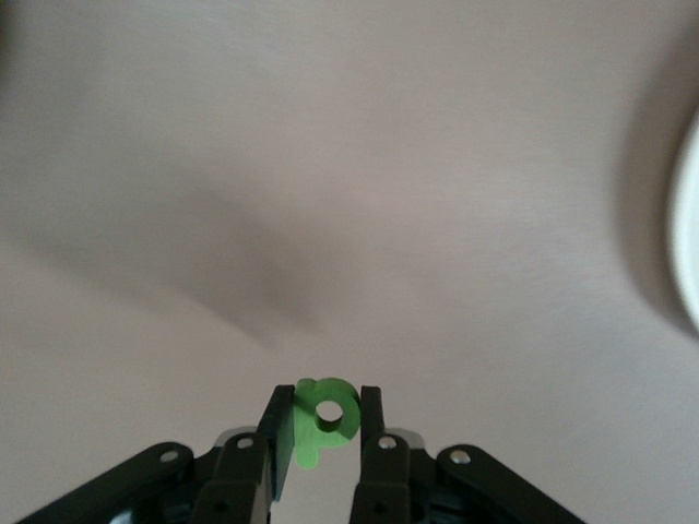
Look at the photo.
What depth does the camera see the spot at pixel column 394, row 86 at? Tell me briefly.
The depth of the spot at pixel column 394, row 86 is 18.5 cm.
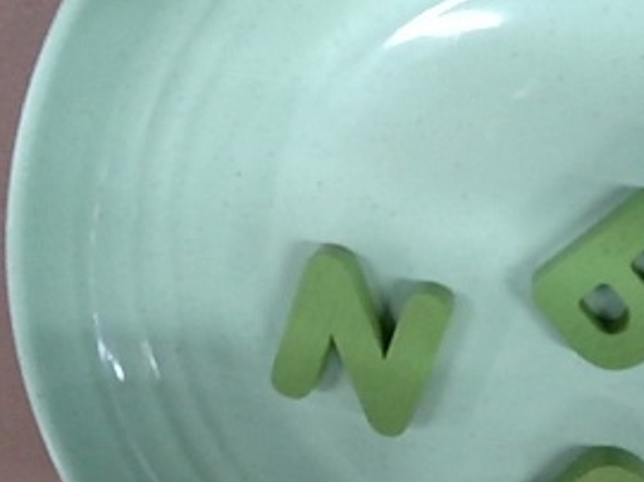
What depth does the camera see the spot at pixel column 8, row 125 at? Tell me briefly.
The depth of the spot at pixel column 8, row 125 is 20.2 cm.
